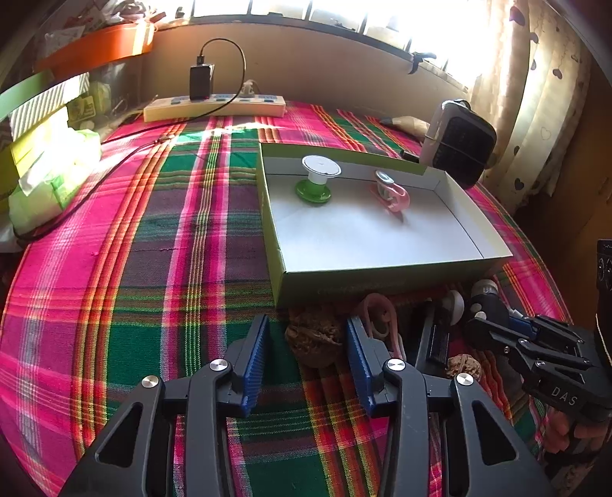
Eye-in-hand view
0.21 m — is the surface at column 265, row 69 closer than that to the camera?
No
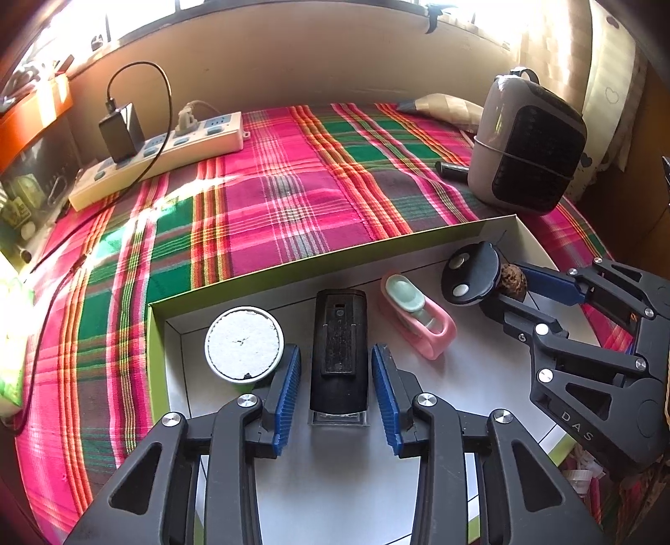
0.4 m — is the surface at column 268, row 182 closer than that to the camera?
Yes
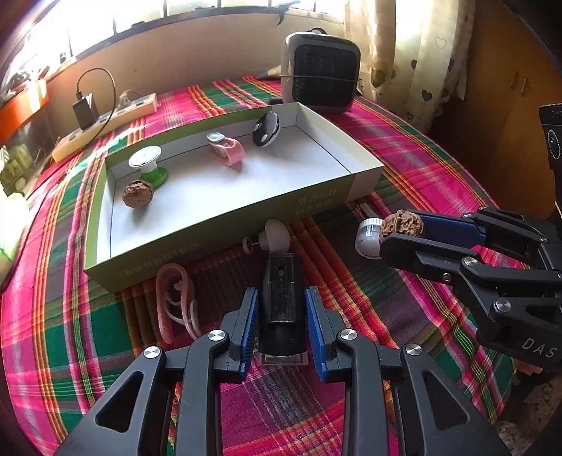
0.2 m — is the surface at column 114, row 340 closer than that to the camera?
Yes
